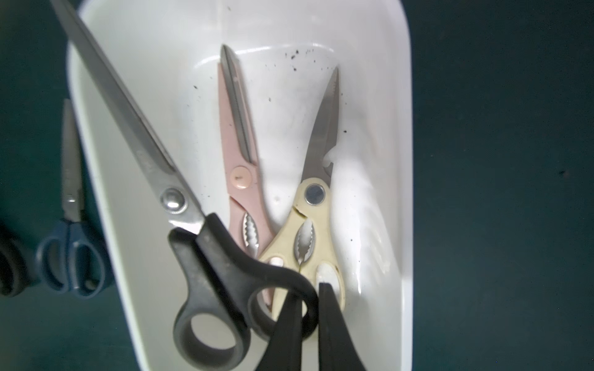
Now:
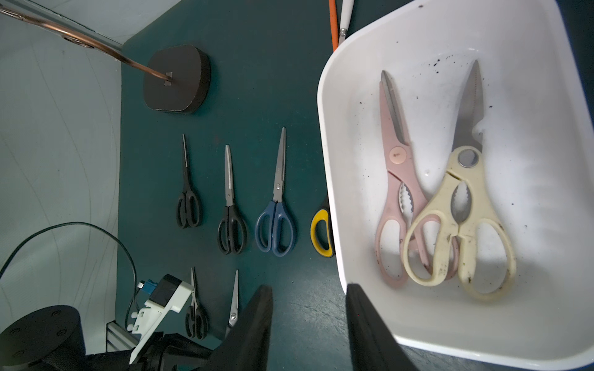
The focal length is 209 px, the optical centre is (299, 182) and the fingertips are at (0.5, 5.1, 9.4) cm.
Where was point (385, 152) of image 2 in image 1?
[226, 171]
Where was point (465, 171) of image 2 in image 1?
[310, 209]
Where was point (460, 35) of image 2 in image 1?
[317, 26]
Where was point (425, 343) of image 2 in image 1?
out of view
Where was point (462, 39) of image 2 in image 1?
[320, 32]
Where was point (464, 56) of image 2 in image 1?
[325, 56]
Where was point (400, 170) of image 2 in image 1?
[243, 196]
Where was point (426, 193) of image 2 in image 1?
[274, 224]
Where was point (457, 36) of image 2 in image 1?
[314, 26]
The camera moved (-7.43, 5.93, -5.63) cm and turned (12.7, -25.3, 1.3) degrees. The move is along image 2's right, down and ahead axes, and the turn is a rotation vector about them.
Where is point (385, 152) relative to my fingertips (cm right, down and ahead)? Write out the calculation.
In image 1: (226, 171)
Lens distortion: small
With the camera's turn undone = (226, 171) rotated by (-12.7, 25.3, -1.3) degrees = (321, 218)
Disparity in y = 218 - 152 = 66 px
Pixels from centre = 218 - 182 = 36 px
Depth = (focal length * move down - pixels from centre * move ahead) / disparity = (209 * 5.93 - 36 * (-5.63)) / 66 = (1239.37 - (-202.68)) / 66 = 1442.05 / 66 = 21.8 cm
Right of the camera: about 9.0 cm
Down from the camera: about -2.9 cm
From the fingertips = (right, down, depth) - fingertips = (9.0, -2.9, 21.8) - (0.5, 5.1, 9.4) = (8.5, -8.0, 12.4) cm
Would closing now pinch that exact spot? no
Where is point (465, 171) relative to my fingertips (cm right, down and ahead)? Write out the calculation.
In image 1: (310, 209)
Lens distortion: small
With the camera's turn undone = (310, 209) rotated by (-12.7, 25.3, -1.3) degrees = (417, 265)
Disparity in y = 265 - 171 = 94 px
Pixels from centre = 265 - 182 = 83 px
Depth = (focal length * move down - pixels from centre * move ahead) / disparity = (209 * 5.93 - 83 * (-5.63)) / 94 = (1239.37 - (-467.29)) / 94 = 1706.66 / 94 = 18.2 cm
Right of the camera: about 14.4 cm
Down from the camera: about -0.8 cm
From the fingertips = (right, down, depth) - fingertips = (14.4, -0.8, 18.2) - (0.5, 5.1, 9.4) = (13.9, -5.9, 8.8) cm
Would closing now pinch that exact spot? no
